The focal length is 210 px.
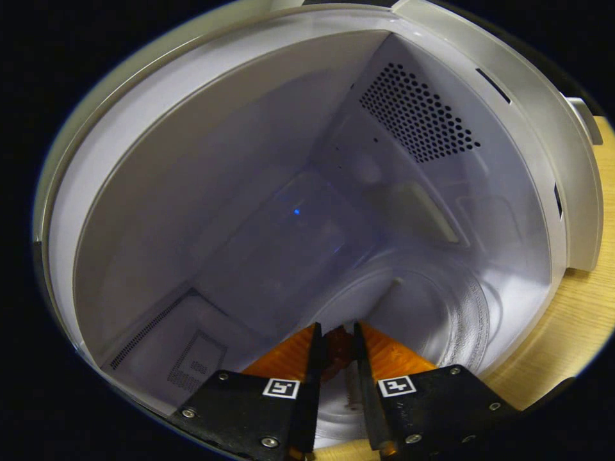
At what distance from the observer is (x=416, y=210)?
16.0 cm

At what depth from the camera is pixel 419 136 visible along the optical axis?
0.287 feet

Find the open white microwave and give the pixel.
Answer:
[209,192]

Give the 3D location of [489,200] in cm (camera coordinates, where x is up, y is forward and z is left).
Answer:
(2.0, 7.5, -9.5)

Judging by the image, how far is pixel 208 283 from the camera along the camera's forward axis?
0.26m

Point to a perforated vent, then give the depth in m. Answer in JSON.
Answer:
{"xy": [418, 115], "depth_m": 0.074}

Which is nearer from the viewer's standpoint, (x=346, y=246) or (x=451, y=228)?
(x=451, y=228)

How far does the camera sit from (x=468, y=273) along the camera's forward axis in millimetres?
128

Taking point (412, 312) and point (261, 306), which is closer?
point (412, 312)

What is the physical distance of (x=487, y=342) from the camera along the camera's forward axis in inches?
2.81

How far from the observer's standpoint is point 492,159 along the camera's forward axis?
0.06 m

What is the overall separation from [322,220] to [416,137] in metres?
0.22

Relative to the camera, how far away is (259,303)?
0.28 m

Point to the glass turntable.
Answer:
[434, 314]

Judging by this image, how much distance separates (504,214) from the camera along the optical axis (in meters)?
0.07

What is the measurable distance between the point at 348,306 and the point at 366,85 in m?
0.25

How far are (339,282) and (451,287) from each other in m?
0.17

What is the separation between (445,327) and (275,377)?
127 millimetres

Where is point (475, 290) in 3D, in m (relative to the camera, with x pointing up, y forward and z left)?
(-0.053, 0.112, -0.129)

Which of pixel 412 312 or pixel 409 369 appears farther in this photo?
pixel 412 312
